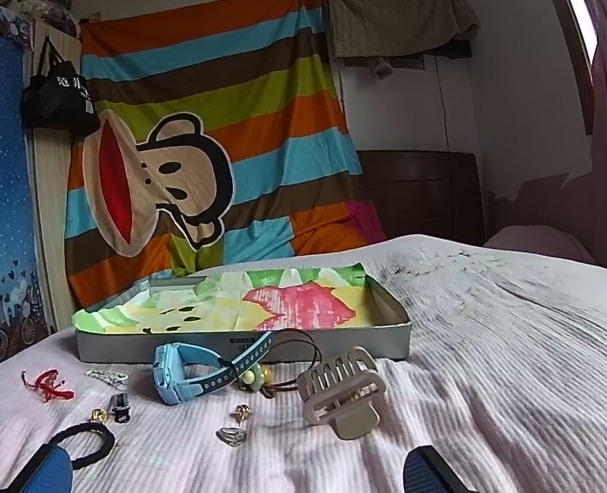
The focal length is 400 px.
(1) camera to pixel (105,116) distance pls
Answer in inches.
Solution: 61.7 in
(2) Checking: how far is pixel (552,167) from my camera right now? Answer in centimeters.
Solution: 132.0 cm
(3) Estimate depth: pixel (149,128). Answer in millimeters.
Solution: 1692 mm
